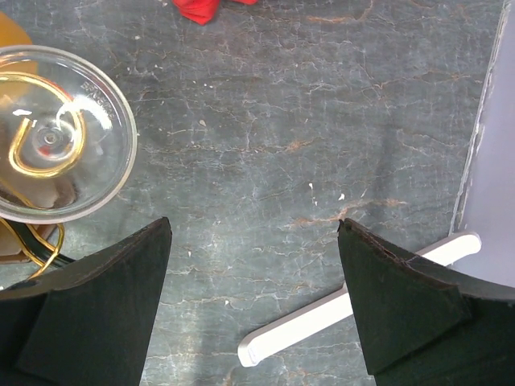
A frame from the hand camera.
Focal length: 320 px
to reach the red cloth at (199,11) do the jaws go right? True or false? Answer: False
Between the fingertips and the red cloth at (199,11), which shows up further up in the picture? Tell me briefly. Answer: The red cloth at (199,11) is further up in the picture.
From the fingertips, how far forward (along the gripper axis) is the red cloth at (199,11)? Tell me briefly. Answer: The approach-axis offset between the TCP and the red cloth at (199,11) is 30 cm.
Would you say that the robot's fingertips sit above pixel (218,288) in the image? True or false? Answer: True.
